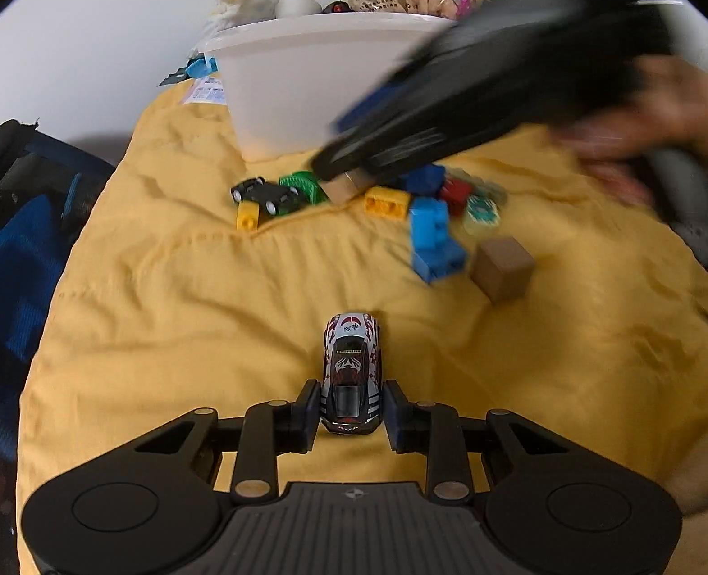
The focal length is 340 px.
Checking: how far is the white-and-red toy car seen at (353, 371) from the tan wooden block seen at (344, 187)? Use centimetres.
15.3 cm.
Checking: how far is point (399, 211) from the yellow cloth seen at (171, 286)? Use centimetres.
17.0 cm.
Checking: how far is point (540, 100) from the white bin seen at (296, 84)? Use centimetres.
25.1 cm.
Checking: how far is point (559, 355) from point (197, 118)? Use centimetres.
48.0 cm.
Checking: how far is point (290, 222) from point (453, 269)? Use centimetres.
12.4 cm.
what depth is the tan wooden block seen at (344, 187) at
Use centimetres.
24.9 cm.
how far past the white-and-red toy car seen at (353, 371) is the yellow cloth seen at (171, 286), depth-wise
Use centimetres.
5.8 cm.
